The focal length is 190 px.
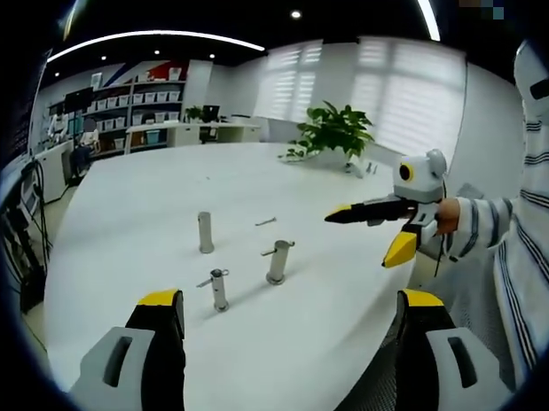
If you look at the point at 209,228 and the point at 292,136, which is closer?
the point at 209,228

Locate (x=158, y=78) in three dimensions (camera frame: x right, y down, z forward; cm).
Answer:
(-308.7, -332.4, 335.3)

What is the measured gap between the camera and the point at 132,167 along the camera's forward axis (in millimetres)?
581

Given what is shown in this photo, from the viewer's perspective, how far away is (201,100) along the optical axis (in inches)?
176.11

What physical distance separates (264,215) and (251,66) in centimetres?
498.7

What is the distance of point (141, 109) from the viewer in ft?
11.13

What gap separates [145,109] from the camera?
11.435 ft

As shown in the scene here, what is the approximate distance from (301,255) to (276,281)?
0.08 meters

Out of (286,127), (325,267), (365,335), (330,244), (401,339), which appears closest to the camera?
(401,339)

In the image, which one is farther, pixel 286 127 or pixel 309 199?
pixel 286 127

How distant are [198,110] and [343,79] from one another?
2457 millimetres

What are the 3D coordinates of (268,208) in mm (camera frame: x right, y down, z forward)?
(-15, 7, 449)

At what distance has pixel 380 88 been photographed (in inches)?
74.67

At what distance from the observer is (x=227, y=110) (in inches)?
191.29

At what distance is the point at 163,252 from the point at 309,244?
0.26m

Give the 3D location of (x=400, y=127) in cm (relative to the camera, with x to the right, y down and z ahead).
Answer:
(157.7, -102.3, 184.8)

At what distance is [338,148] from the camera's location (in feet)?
2.83

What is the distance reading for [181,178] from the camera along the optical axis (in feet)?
1.77

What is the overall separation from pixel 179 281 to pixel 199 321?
0.227 feet

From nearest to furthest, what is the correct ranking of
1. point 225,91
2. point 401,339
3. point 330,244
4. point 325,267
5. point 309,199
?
1. point 401,339
2. point 325,267
3. point 330,244
4. point 309,199
5. point 225,91

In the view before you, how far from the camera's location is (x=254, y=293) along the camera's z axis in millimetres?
229

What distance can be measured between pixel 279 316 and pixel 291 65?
400.4 cm

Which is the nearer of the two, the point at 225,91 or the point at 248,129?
the point at 248,129
